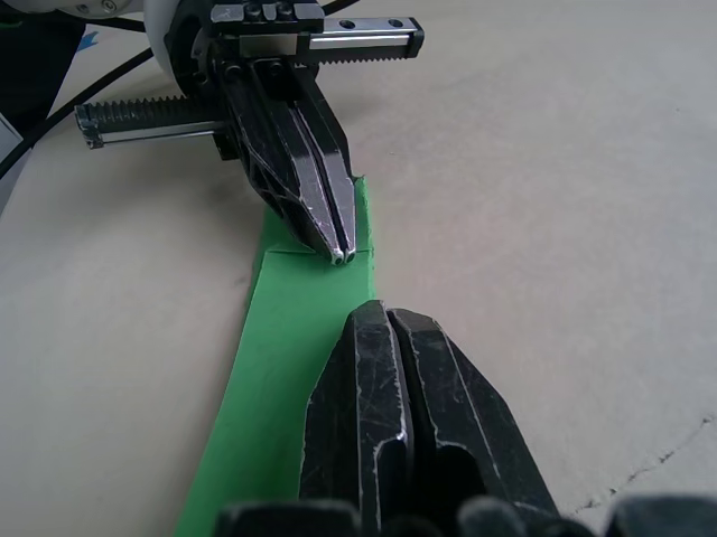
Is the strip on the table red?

No, the strip on the table is green.

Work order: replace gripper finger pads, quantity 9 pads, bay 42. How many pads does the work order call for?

The work order calls for 9 pads.

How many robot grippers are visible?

Two grippers

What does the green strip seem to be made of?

Paper or thin card

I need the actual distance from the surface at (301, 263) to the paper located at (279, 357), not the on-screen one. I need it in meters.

Around 0.032m

